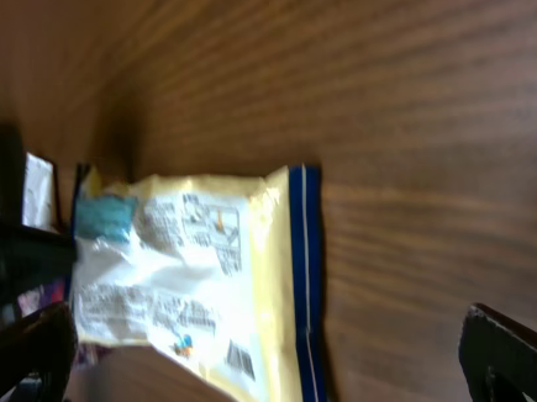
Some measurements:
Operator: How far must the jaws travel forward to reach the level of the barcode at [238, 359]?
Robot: 8.1 cm
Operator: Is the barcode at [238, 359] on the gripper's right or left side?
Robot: left
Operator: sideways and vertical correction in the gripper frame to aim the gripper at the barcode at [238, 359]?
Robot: left 1.5 cm; down 10.4 cm
